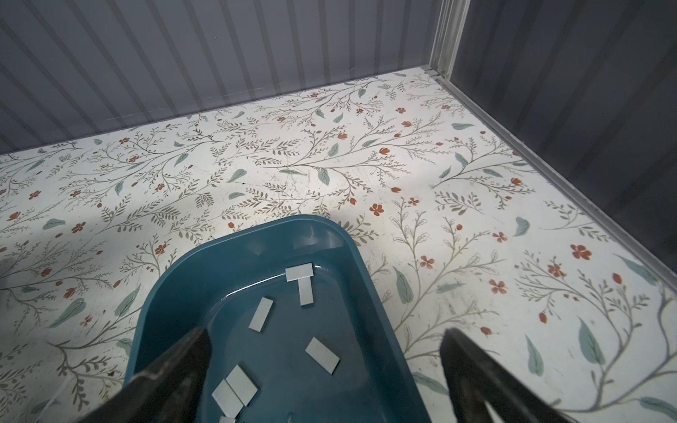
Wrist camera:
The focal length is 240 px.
**Tell me if the tray at pixel (238,263) is up or down from the staples in this photo.**
Up.

**Should the tray at pixel (238,263) be moved right in order to line up with the stationary gripper?**
Yes.

